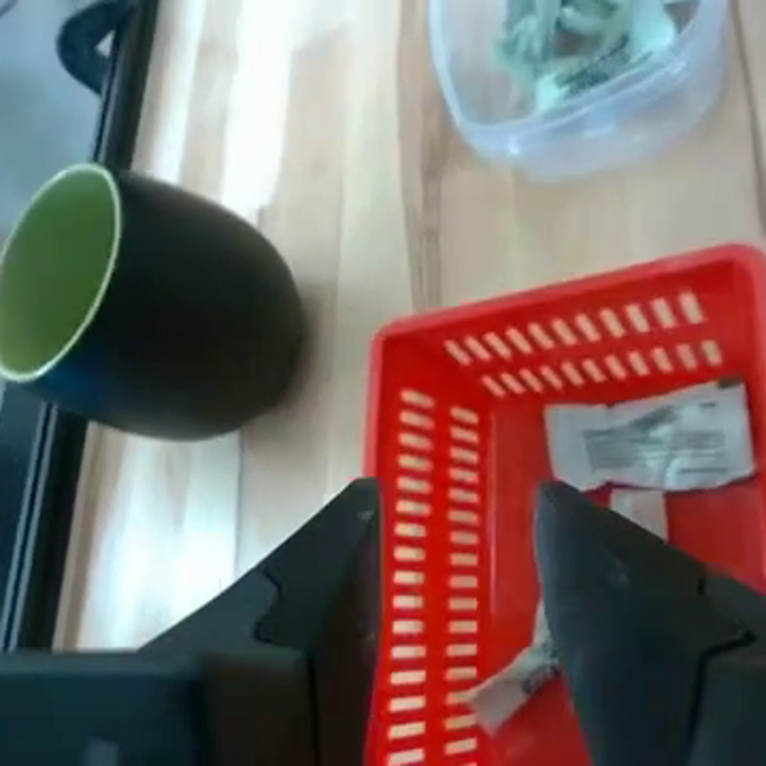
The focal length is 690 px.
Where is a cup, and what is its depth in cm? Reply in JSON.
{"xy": [143, 328], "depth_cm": 23.7}
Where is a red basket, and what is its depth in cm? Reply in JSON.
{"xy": [630, 332], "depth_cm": 19.4}
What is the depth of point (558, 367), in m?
0.215
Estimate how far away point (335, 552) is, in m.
0.079
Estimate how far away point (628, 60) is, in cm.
24.0
